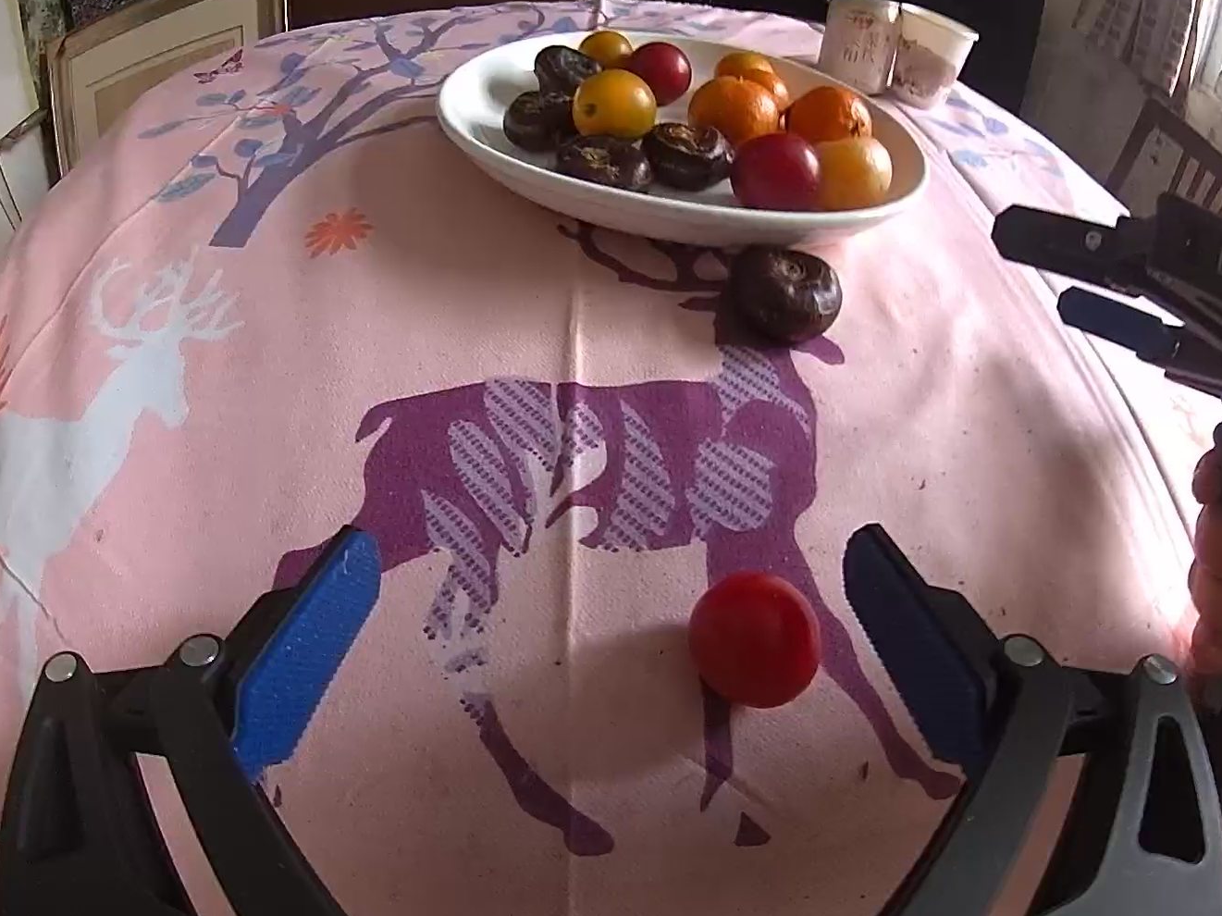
Operator: So to get the dark brown fruit seen at <784, 293> to the red fruit seen at <754, 631>, are we moving it closer to the camera or farther from the camera?
Robot: Closer
Operator: Is the dark brown fruit seen at <784, 293> too wide to go between the gripper's fingers at their full opening of 2 inches? Write 1 for yes and 0 for no.
Robot: 0
Operator: Moving the dark brown fruit seen at <784, 293> so it sits at the white plate seen at <476, 96>: farther from the camera, or closer to the camera?
Robot: Farther
